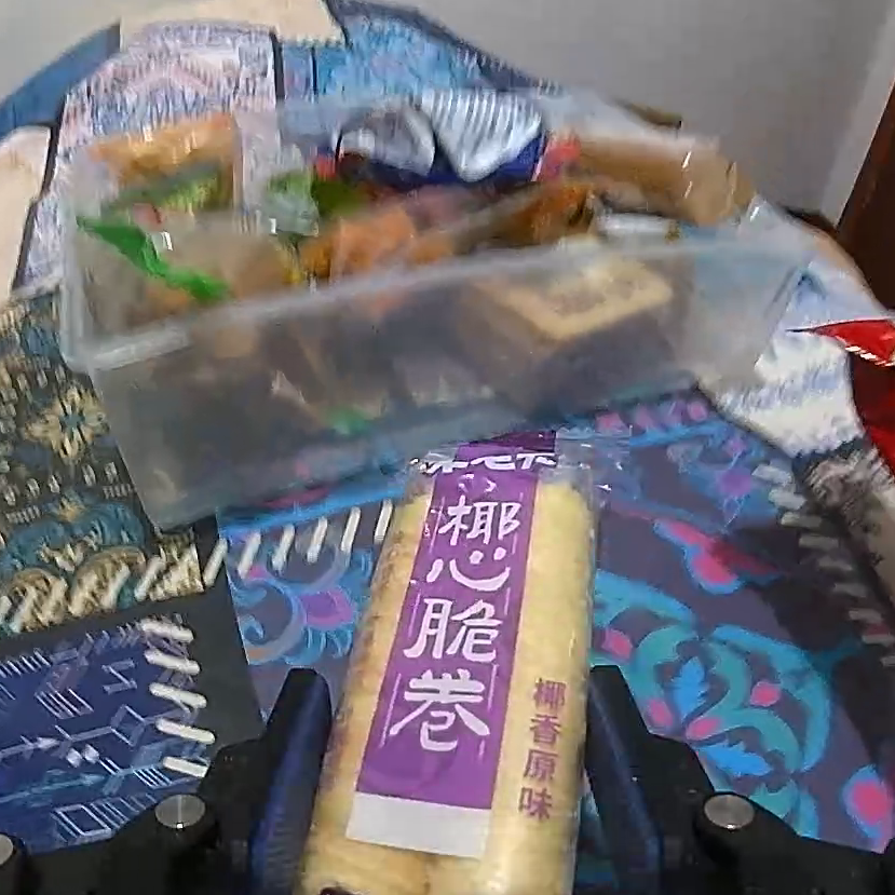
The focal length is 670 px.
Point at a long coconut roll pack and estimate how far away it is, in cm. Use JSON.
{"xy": [442, 844], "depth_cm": 9.1}
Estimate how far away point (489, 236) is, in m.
0.214
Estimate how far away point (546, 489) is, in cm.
14.0
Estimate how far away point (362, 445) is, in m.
0.198
